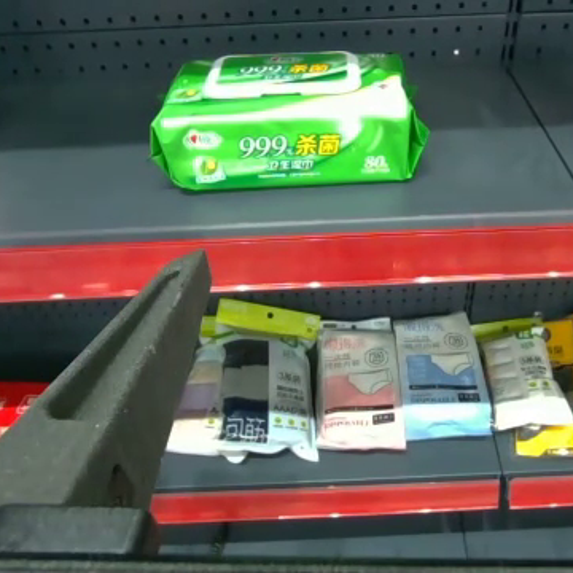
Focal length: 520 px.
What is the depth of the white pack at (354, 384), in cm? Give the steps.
Physical size ≈ 11.2 cm
Edges: (319, 384), (398, 384)
Apparent size = 398 − 319 = 79 px
Depth = focal length × physical size / apparent size = 520 × 11.2 / 79 = 73.7 cm
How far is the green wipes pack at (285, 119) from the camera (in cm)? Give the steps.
Physical size ≈ 18.6 cm
Edges: (152, 126), (414, 113)
Apparent size = √((414 − 152)² + (126 − 113)²) = 262 px
Depth = focal length × physical size / apparent size = 520 × 18.6 / 262 = 36.9 cm
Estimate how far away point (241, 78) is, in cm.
38.9
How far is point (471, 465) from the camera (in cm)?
69.2
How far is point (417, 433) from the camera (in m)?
0.708
